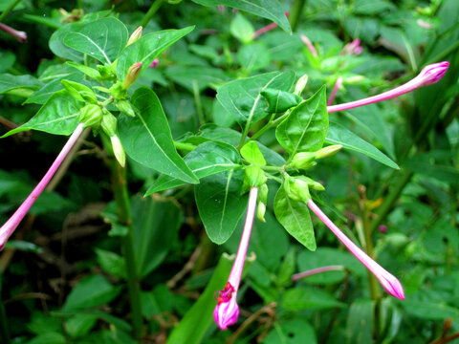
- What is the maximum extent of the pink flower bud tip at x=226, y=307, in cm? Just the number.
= 1.3
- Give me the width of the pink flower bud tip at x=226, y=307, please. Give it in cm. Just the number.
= 0.6
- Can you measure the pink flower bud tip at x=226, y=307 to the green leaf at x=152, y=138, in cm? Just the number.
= 5.2
